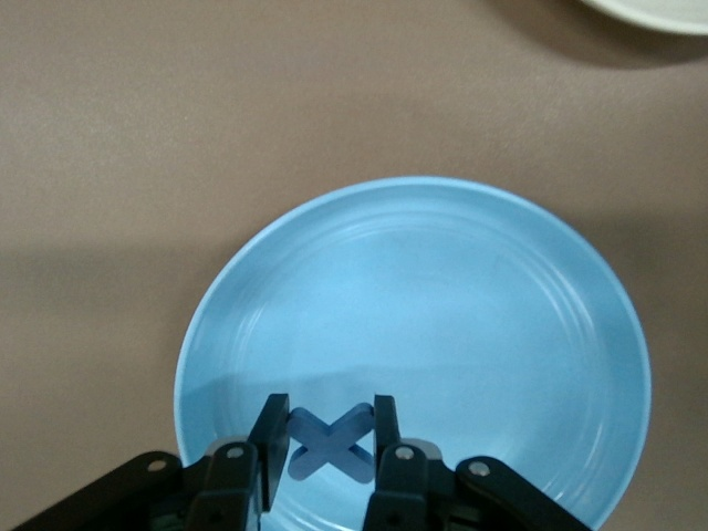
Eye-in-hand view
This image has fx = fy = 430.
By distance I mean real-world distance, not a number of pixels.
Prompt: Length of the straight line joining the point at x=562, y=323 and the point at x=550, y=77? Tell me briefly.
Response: Close to 10.4 centimetres.

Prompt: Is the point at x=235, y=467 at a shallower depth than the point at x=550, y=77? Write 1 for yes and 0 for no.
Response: 1

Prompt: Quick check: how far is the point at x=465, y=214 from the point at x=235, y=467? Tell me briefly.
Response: Around 12.1 centimetres, point to point.

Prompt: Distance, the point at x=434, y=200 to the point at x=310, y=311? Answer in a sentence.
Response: I get 7.0 centimetres.

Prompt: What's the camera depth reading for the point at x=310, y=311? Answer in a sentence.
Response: That's 18.7 centimetres.

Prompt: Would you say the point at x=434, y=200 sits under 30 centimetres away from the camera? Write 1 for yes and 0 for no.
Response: 1

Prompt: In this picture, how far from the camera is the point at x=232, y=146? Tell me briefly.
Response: Somewhere near 18.0 centimetres.

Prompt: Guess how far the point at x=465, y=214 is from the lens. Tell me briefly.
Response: Estimated at 17.1 centimetres.

